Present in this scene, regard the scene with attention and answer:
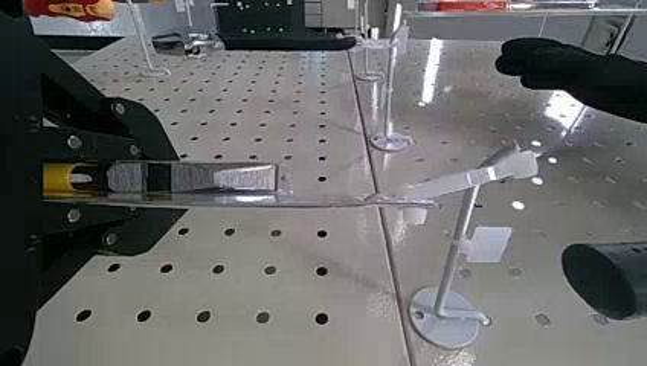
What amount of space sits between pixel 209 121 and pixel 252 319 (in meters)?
0.224

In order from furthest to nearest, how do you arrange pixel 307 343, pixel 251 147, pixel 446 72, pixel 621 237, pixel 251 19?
pixel 251 19
pixel 446 72
pixel 251 147
pixel 621 237
pixel 307 343

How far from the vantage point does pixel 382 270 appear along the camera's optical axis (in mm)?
186

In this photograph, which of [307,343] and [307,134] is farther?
[307,134]

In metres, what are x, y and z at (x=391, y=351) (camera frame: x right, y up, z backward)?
(0.030, -0.076, -0.150)

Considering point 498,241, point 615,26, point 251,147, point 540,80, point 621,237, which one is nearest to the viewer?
point 498,241

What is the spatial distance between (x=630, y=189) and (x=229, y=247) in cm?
29.5

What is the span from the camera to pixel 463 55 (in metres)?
0.520

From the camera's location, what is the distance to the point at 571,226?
21.6 cm

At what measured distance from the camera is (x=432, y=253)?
0.644 feet

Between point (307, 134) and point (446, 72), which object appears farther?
point (446, 72)

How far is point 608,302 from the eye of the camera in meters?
0.096

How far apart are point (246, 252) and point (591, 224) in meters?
0.225

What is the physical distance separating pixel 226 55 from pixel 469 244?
0.487 meters

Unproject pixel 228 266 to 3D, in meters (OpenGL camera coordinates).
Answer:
(-0.055, -0.046, -0.186)

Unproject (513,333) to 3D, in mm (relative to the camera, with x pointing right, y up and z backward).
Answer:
(91, -72, -158)

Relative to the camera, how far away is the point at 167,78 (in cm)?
41.9

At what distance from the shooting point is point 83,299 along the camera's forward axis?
6.55 inches

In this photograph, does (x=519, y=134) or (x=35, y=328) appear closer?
(x=35, y=328)

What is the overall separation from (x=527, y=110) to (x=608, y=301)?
0.318m

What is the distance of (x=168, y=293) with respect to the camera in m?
0.171

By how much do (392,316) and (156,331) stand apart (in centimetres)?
11.4

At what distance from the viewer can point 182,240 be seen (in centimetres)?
20.0
